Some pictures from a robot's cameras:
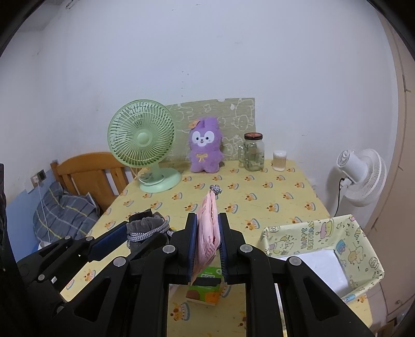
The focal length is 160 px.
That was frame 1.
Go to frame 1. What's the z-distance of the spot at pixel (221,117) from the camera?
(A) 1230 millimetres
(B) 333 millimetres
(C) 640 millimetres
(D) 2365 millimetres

(C) 640 millimetres

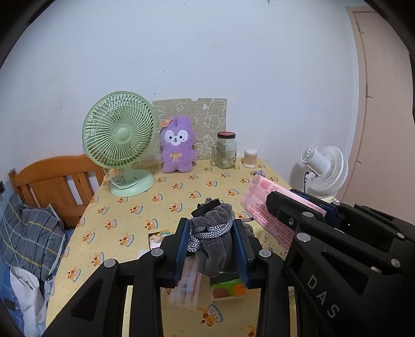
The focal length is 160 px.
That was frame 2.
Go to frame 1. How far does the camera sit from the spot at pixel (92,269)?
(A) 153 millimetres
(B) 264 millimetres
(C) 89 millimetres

(B) 264 millimetres

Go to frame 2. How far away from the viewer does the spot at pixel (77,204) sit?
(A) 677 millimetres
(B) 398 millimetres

(A) 677 millimetres

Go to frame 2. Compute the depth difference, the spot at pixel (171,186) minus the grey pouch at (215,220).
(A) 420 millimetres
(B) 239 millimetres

(A) 420 millimetres

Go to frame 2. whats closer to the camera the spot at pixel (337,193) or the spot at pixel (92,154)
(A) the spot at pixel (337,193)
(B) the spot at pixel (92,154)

(B) the spot at pixel (92,154)

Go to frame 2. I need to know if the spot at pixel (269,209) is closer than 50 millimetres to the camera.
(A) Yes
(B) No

(B) No

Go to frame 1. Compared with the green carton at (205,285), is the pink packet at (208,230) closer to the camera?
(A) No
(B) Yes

(B) Yes

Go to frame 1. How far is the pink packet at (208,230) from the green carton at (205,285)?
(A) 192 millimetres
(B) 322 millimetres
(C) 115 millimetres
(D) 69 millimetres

(A) 192 millimetres

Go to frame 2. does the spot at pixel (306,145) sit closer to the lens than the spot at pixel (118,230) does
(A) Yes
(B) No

(B) No

